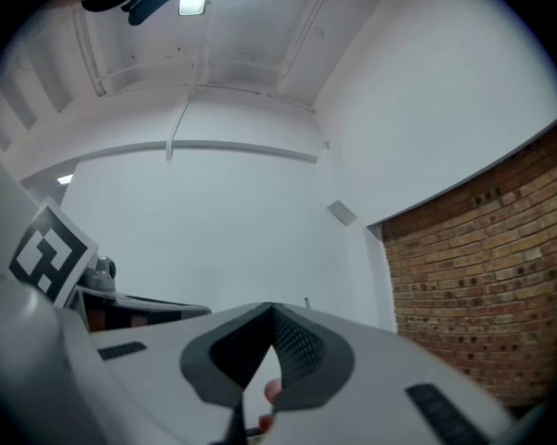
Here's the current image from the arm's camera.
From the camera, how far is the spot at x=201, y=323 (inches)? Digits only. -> 2.3
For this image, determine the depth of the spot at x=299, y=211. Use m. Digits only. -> 0.995
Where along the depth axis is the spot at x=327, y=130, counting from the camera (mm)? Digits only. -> 1278
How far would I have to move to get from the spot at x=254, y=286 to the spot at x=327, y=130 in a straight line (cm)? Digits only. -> 152.4
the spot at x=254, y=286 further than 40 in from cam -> no
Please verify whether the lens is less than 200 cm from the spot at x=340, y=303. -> yes
